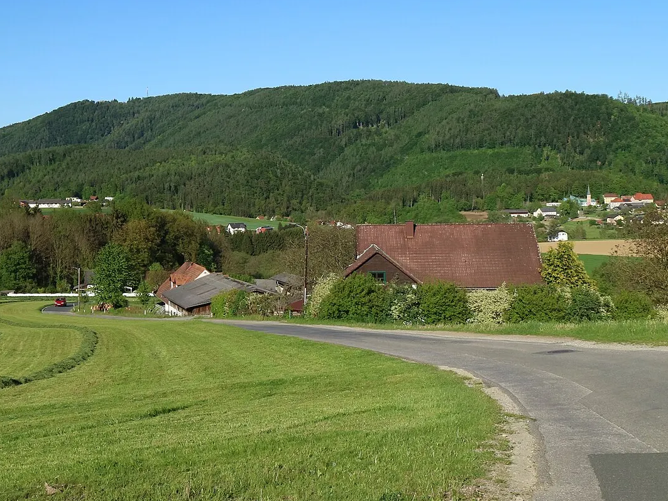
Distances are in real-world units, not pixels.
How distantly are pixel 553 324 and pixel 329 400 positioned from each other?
20019 millimetres

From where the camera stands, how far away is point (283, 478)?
9303 millimetres

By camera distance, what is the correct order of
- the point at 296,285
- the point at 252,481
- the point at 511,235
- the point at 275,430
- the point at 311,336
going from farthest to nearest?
the point at 296,285, the point at 511,235, the point at 311,336, the point at 275,430, the point at 252,481

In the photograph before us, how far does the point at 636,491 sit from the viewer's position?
878cm

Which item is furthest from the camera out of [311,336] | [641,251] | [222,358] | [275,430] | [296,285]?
[296,285]

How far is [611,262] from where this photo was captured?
76686 mm

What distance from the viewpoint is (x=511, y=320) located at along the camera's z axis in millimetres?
40435

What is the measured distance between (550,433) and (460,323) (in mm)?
30095

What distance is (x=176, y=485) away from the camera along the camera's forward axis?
894cm

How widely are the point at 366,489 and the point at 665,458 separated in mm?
3890

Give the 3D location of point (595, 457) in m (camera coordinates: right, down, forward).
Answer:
(3.24, 2.57, 10.51)

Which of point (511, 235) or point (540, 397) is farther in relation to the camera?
point (511, 235)

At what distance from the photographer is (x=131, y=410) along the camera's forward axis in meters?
16.0

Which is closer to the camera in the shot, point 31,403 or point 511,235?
point 31,403

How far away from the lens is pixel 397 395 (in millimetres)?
17215

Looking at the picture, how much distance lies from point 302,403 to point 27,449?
6.09m

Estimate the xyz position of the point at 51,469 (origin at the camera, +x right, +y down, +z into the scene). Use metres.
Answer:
(-3.38, 2.61, 9.81)

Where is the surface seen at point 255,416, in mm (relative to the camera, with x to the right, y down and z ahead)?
(-1410, 2943, 14712)

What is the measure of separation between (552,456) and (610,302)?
32.8 metres

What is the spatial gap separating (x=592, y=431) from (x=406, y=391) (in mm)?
6005

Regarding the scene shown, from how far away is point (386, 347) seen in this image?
101ft

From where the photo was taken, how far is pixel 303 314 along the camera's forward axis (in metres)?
55.0
